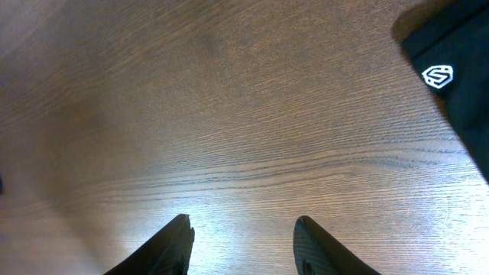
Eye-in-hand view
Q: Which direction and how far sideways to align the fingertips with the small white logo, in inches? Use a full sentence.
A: The TCP must translate sideways to align with the small white logo, by 5 inches to the right.
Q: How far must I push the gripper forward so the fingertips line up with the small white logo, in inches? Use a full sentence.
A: To be level with the small white logo, the gripper must still advance 4 inches.
